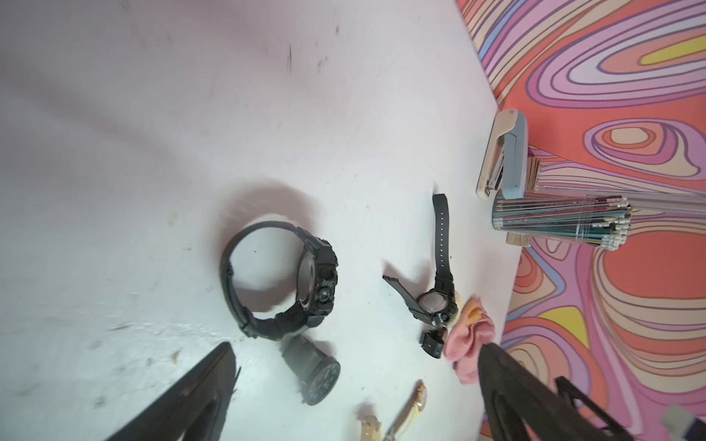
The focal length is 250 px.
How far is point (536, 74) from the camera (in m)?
0.420
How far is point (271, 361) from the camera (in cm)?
19.8
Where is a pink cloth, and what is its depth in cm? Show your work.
Pixel: (471, 333)
Edge pixels: (456, 374), (482, 307)
Span in pixels = sqrt((482 - 456)^2 + (374 - 307)^2) = 72 px
True span: about 13.4 cm
Distance from the camera = focal length * true span / span in pixels = 250 * 13.4 / 72 = 46.5 cm
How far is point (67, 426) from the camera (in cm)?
12.2
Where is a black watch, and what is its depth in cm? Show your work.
Pixel: (317, 276)
Edge pixels: (224, 295), (336, 258)
Span in pixels = sqrt((336 - 224)^2 + (295 - 258)^2) = 118 px
True span: about 7.5 cm
Distance from the camera = focal length * true span / span in pixels = 250 * 7.5 / 118 = 15.9 cm
